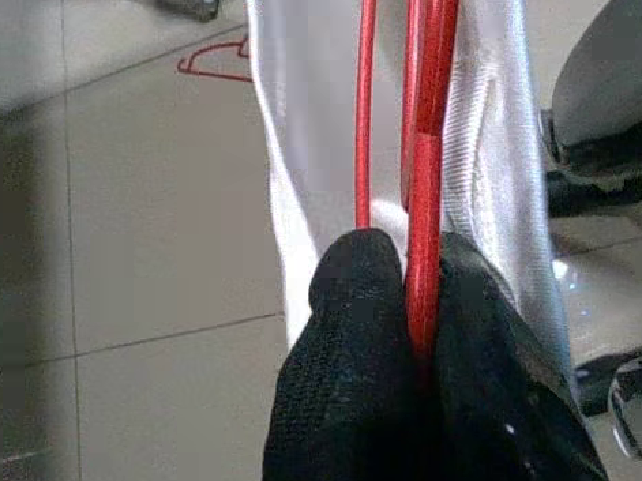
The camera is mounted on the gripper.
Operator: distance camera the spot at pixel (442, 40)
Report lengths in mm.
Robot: 62 millimeters.
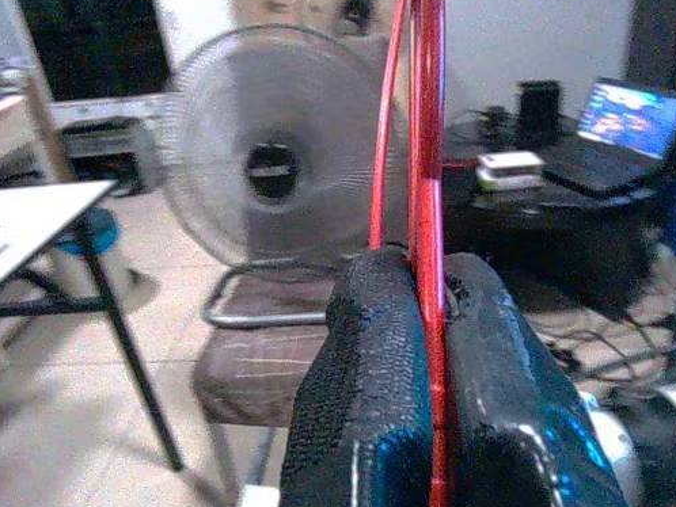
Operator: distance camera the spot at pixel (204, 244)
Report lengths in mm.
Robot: 1041 millimeters.
